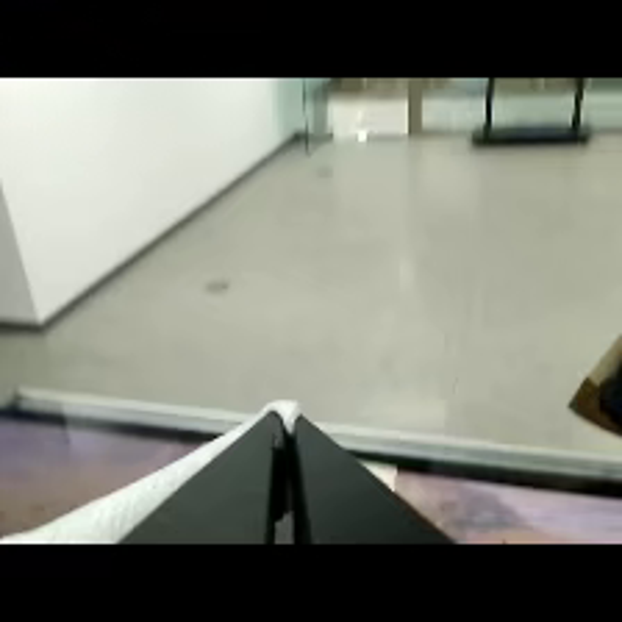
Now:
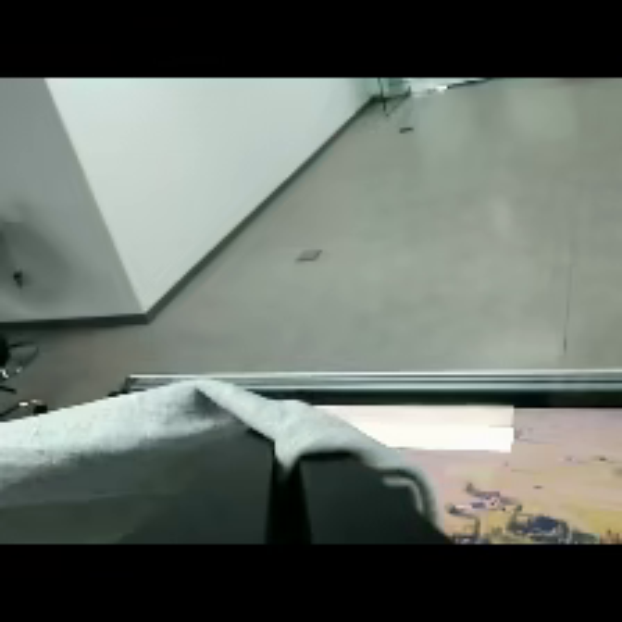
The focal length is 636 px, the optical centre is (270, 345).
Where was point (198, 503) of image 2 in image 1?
on the gripper
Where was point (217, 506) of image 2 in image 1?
on the gripper
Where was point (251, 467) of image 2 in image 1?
on the gripper
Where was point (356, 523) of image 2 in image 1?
on the gripper
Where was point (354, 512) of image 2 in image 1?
on the gripper
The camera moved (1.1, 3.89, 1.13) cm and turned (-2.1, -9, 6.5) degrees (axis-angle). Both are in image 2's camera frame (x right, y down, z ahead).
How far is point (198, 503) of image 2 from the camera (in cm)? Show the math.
In image 1: it moves with the camera, so can't triangulate
Estimated depth: about 13.3 cm
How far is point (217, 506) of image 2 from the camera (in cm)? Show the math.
In image 1: it moves with the camera, so can't triangulate
Estimated depth: about 13.4 cm
